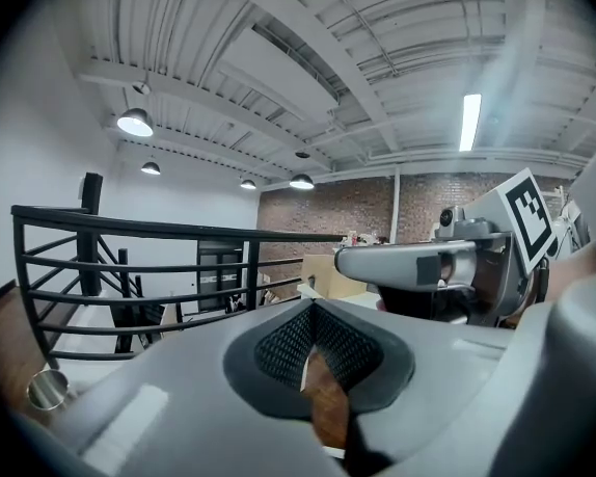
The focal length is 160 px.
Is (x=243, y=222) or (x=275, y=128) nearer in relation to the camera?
(x=275, y=128)

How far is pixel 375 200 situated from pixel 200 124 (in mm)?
4095

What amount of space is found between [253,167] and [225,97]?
2364 millimetres

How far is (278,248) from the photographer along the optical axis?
5431 mm

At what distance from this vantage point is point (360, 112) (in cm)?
187.1

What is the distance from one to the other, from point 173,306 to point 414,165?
6704 millimetres

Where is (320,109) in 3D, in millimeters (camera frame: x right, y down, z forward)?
(274, -1709, 1663)

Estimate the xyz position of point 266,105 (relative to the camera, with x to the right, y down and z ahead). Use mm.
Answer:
(-559, -2137, 2007)

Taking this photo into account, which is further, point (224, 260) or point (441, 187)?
point (224, 260)

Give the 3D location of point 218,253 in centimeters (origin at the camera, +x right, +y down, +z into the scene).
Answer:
(-292.1, 57.3, 551.4)

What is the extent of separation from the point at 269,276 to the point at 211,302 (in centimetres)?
232.2

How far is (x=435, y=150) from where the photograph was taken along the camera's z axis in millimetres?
1861

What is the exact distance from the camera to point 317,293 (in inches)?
25.90

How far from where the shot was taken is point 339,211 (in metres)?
3.79

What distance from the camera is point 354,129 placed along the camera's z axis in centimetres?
215.2

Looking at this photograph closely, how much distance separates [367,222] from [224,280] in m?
5.52

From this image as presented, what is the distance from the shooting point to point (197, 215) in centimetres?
457.4

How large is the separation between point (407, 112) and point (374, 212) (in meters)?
2.05

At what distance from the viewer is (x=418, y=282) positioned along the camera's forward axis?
83 millimetres

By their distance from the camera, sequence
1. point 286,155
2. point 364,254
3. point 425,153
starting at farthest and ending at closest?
point 286,155, point 425,153, point 364,254

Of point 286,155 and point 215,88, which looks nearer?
point 215,88

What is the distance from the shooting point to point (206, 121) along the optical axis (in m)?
2.38

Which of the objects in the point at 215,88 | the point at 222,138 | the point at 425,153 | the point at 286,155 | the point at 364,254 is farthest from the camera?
the point at 286,155
